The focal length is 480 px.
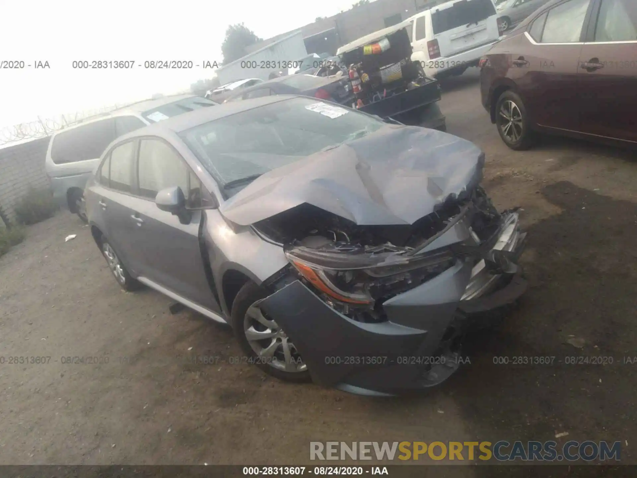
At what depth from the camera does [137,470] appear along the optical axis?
2926 millimetres

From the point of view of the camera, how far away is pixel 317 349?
8.34ft

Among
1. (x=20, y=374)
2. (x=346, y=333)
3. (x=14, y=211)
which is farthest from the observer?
(x=14, y=211)

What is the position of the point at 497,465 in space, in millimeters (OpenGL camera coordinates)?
(861, -1090, -2324)

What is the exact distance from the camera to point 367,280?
2500mm

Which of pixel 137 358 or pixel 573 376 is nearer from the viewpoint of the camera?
pixel 573 376

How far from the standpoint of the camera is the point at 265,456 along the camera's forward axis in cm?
275

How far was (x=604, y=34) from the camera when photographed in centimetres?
440

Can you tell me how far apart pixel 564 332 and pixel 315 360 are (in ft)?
5.19

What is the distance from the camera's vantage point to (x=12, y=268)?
778 cm

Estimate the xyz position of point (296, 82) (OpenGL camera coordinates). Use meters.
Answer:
(-0.40, 2.85, -8.80)

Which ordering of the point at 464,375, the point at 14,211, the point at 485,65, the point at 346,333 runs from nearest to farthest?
1. the point at 346,333
2. the point at 464,375
3. the point at 485,65
4. the point at 14,211

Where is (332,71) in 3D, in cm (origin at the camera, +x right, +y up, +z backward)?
(41, 470, -1358)

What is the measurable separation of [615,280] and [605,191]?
1.49 m

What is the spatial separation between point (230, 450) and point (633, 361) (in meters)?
2.34

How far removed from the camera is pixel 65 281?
6.43 m

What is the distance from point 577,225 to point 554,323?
1.33m

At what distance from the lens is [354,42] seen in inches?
373

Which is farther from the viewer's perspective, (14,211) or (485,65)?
(14,211)

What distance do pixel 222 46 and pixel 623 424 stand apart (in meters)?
52.8

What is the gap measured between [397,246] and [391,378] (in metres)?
0.70

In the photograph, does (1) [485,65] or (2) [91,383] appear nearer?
(2) [91,383]

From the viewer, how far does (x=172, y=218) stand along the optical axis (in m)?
3.55
